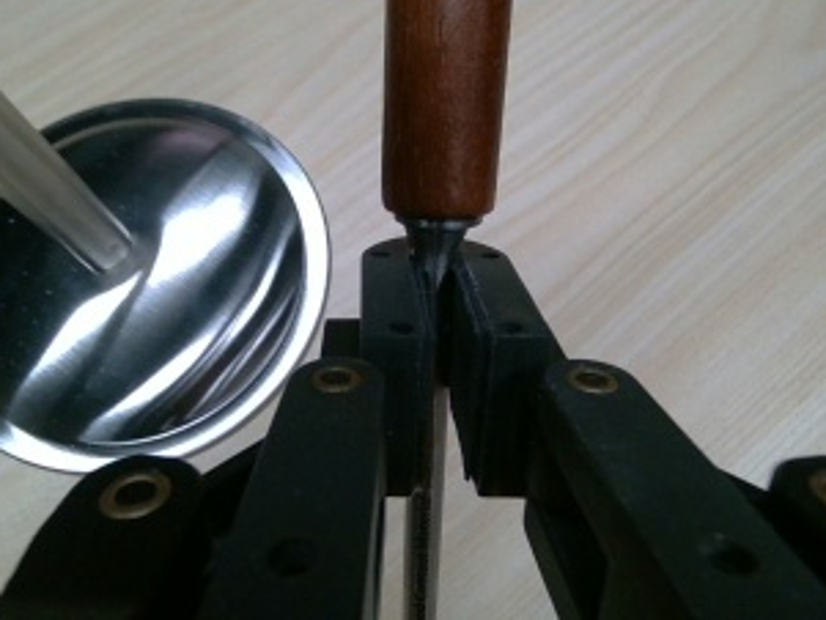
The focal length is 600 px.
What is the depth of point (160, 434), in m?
0.20
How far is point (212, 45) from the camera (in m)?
0.26
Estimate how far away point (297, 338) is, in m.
0.21
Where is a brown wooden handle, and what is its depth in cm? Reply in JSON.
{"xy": [448, 9], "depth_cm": 8.3}
